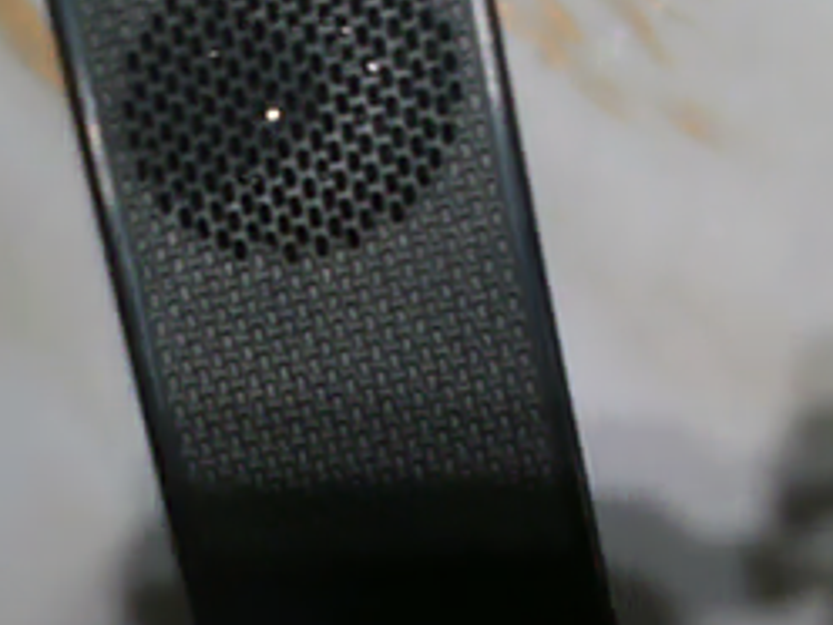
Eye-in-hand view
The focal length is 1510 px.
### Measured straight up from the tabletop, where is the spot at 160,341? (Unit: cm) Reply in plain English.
Its height is 5.5 centimeters.

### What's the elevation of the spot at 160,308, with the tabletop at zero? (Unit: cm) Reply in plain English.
It's 5.6 centimeters up.

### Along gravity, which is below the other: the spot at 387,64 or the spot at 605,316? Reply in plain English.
It's the spot at 605,316.

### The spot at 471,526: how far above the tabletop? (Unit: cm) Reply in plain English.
It's 5.5 centimeters up.

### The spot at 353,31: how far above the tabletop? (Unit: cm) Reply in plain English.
It's 5.5 centimeters up.

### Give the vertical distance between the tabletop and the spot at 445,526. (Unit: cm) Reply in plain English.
It's 5.5 centimeters up.

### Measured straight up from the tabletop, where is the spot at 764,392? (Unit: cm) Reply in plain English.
Its height is 0.0 centimeters.

